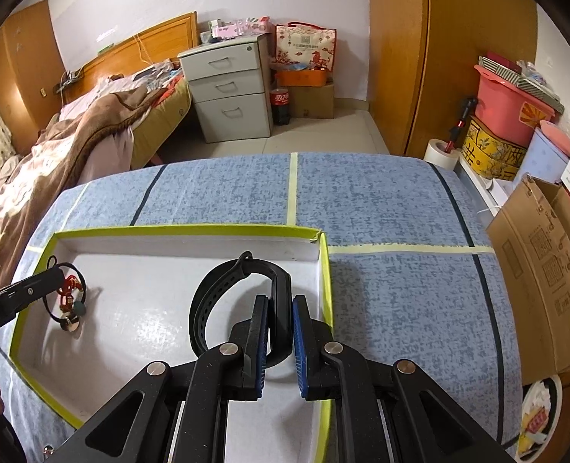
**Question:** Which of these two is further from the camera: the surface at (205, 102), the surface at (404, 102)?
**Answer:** Between the surface at (205, 102) and the surface at (404, 102), the greater distance from the camera belongs to the surface at (205, 102).

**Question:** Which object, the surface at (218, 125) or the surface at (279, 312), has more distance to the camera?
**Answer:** Of the surface at (218, 125) and the surface at (279, 312), the one farther from the camera is the surface at (218, 125).

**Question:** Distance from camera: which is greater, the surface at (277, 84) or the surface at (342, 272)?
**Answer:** Measured from the camera, the farther of the surface at (277, 84) and the surface at (342, 272) is the surface at (277, 84).

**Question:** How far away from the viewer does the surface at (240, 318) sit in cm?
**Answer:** The surface at (240, 318) lies at roughly 13.7 cm from the camera.

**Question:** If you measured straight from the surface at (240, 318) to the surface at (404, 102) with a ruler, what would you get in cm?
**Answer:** Taking depth into account, the surface at (240, 318) and the surface at (404, 102) are 96.8 cm apart.

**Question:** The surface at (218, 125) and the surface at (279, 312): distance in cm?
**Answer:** The direct distance between the surface at (218, 125) and the surface at (279, 312) works out to 128.4 cm.

